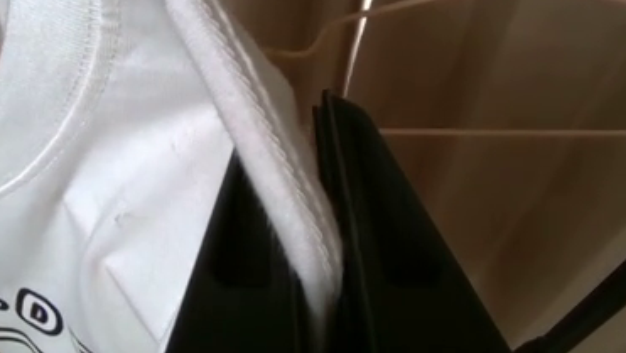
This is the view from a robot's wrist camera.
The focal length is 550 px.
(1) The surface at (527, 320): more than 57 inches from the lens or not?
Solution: no
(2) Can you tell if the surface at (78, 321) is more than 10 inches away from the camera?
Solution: no
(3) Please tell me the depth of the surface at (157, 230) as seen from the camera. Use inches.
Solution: 6.5 inches
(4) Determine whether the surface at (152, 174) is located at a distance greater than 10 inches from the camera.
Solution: no
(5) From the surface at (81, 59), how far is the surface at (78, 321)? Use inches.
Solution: 4.5 inches
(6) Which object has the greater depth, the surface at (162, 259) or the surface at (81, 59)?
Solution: the surface at (162, 259)
